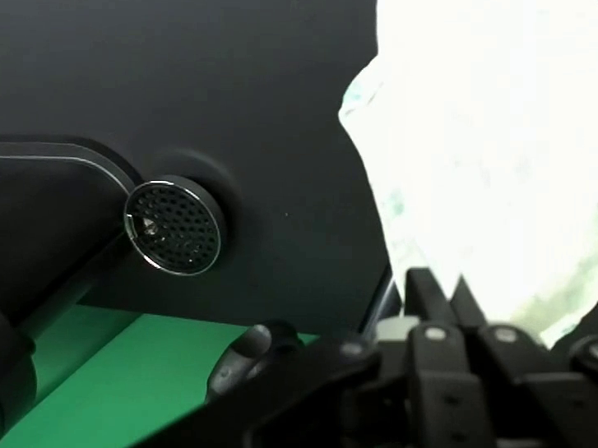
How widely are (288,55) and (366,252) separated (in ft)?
0.56

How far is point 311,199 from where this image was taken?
500mm

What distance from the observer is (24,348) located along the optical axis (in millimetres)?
379

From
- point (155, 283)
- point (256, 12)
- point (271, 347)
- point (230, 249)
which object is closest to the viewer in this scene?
point (271, 347)

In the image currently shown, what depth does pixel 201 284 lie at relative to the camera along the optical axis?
57.9 centimetres

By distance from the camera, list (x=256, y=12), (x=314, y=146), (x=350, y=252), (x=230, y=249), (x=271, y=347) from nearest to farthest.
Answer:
(x=271, y=347) < (x=256, y=12) < (x=314, y=146) < (x=350, y=252) < (x=230, y=249)

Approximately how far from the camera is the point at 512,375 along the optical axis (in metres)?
0.11

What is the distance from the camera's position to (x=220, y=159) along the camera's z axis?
0.51 metres

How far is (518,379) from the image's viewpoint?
105mm

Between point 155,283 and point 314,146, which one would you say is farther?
point 155,283

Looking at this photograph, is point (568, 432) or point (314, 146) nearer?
point (568, 432)

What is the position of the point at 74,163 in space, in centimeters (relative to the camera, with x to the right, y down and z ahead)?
(-19.5, -5.2, 53.7)

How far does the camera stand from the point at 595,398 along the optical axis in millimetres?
95

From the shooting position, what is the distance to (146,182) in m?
0.50

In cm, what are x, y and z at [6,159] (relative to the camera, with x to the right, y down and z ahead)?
(-26.1, -5.7, 55.7)

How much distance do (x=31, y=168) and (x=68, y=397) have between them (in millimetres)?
421

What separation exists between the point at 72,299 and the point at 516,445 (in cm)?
44.4

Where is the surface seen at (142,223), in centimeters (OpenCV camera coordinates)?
(-13.3, 0.0, 52.3)

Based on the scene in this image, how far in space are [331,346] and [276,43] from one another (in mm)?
366

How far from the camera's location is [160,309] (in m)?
0.61

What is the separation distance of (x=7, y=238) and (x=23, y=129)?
156mm

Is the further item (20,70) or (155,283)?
(155,283)

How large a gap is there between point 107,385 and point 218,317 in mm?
344
